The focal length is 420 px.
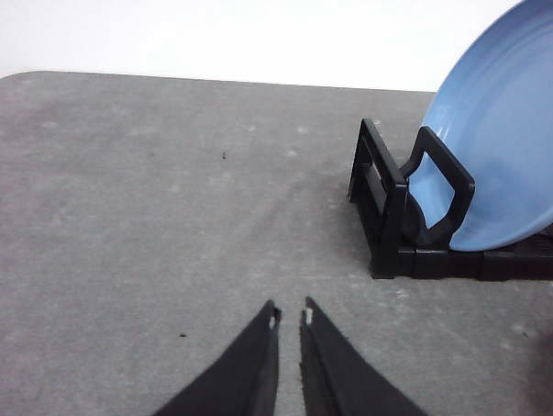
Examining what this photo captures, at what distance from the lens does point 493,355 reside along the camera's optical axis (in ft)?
0.828

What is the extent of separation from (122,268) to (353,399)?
0.860 feet

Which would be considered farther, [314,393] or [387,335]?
[387,335]

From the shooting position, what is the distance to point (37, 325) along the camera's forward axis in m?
0.258

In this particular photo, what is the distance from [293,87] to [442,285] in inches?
19.16

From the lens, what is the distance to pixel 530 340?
26.4 cm

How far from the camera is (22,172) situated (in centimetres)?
41.6

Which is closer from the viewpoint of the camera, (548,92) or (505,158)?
(548,92)

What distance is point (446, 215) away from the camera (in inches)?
11.89

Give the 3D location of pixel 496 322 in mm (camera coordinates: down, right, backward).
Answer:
(77, 148, -276)

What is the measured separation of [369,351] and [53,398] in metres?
0.175

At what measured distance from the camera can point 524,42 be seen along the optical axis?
12.88 inches

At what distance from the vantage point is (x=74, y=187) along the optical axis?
15.61 inches

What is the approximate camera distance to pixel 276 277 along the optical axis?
30.4 centimetres

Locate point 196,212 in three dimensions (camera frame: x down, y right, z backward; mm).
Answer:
(4, -71, -371)

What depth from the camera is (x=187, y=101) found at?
62.0cm

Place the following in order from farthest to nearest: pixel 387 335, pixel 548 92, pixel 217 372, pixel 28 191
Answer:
pixel 28 191 > pixel 548 92 > pixel 387 335 > pixel 217 372

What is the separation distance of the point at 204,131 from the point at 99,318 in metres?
0.311

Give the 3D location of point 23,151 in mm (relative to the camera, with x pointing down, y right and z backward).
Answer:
(-59, -267, -454)

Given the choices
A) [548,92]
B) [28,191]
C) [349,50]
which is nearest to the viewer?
[548,92]

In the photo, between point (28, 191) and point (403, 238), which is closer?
point (403, 238)

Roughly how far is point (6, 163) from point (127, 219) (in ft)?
0.555

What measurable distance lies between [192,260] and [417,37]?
56.2cm
